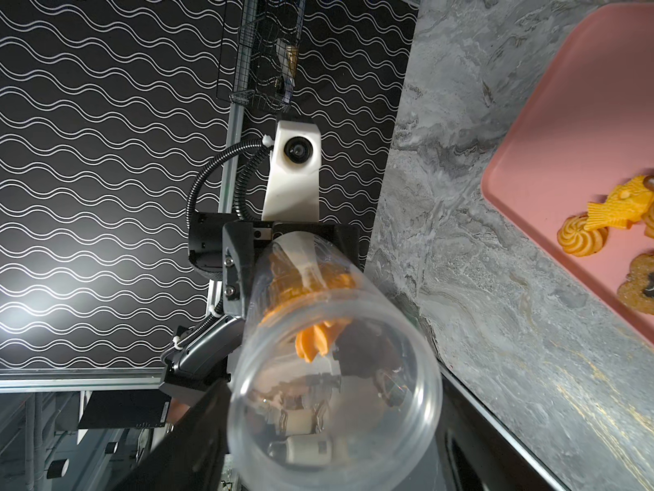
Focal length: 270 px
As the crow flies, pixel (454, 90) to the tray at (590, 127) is 267 mm.
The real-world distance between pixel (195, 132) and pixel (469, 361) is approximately 688 mm.
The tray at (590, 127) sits 285 mm from the camera.
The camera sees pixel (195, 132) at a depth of 630 mm.
